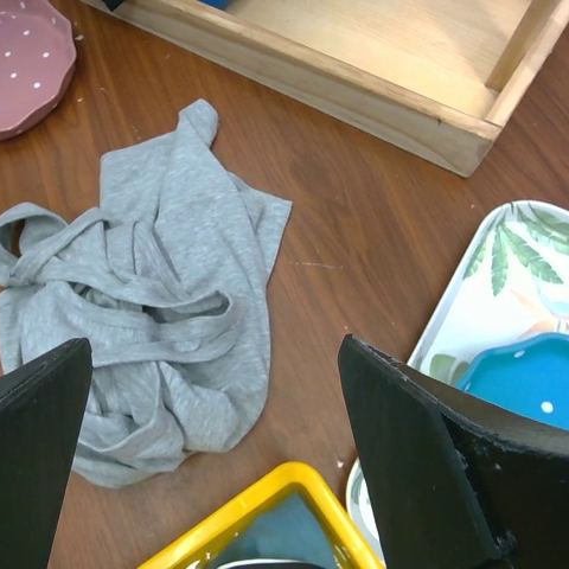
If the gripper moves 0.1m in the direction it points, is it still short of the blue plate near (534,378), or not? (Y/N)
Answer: N
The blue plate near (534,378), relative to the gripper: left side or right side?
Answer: Right
